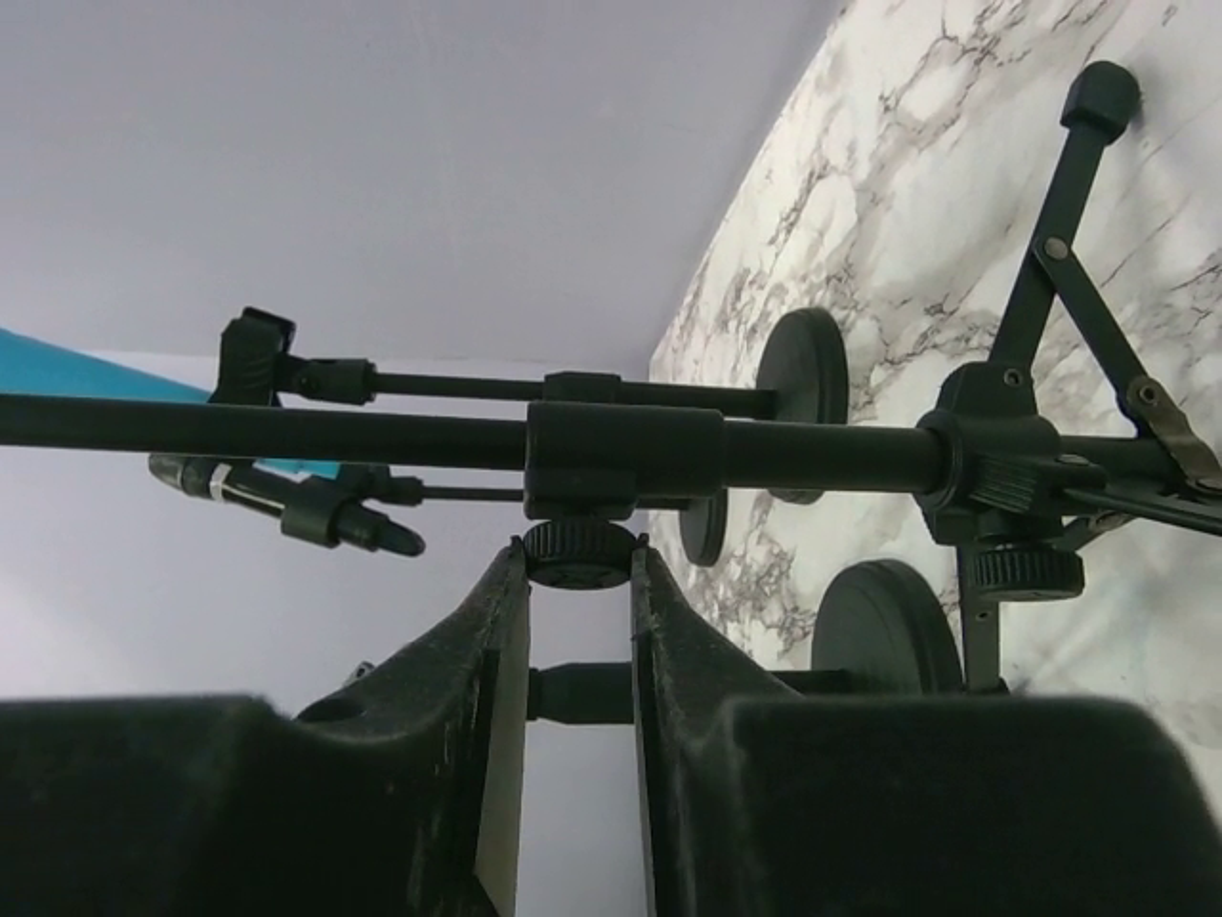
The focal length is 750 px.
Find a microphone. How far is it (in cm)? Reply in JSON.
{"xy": [316, 511], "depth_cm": 57.2}
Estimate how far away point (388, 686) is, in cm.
8.1
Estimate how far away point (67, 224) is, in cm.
67.9
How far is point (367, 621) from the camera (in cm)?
93.5
